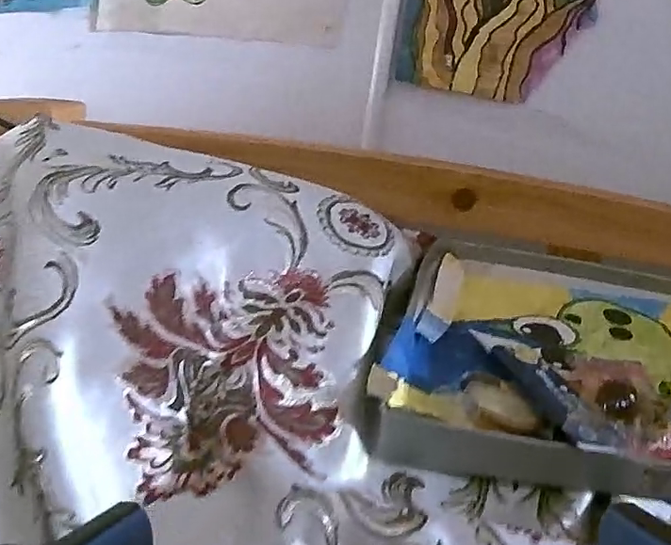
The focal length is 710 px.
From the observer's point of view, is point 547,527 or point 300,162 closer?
point 547,527

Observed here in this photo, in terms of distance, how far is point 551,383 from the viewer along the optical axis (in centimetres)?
42.4

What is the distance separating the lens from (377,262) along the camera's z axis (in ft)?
1.64

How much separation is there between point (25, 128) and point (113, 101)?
0.20 meters

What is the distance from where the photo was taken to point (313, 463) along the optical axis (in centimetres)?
37.3

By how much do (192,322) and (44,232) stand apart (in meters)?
0.11

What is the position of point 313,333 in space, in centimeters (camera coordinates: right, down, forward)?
(-1.4, 3.8, 43.2)

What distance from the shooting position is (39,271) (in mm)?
374

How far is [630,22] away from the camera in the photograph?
594mm

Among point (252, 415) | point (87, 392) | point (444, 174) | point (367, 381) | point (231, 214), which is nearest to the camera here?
point (87, 392)

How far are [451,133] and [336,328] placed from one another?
0.29m

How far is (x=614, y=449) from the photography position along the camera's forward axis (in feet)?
1.17

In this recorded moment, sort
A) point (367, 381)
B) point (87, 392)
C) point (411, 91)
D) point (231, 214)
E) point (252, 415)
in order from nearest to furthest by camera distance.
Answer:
1. point (87, 392)
2. point (252, 415)
3. point (367, 381)
4. point (231, 214)
5. point (411, 91)

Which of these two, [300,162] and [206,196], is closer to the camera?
[206,196]

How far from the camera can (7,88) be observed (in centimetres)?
71.1

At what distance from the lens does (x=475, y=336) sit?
1.633 feet

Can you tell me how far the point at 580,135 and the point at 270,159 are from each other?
0.29 meters

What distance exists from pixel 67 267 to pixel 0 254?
53mm

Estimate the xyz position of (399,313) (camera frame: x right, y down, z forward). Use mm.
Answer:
(45, 29, 491)

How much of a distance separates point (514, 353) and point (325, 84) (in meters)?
0.33

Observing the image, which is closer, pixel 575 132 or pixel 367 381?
pixel 367 381

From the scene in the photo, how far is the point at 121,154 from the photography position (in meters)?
0.49

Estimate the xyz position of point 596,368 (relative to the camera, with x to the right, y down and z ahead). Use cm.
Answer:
(18.3, 6.6, 46.4)
